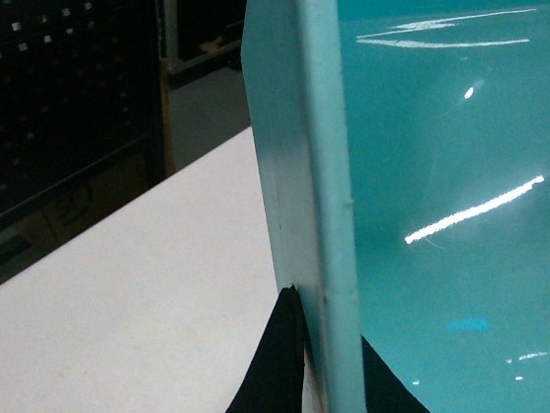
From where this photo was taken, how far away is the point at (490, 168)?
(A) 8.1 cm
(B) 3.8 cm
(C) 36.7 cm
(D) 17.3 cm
D
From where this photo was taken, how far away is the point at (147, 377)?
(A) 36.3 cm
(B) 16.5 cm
A
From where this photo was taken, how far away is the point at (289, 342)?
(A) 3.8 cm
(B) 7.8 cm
B
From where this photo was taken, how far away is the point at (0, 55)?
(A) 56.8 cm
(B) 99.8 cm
A
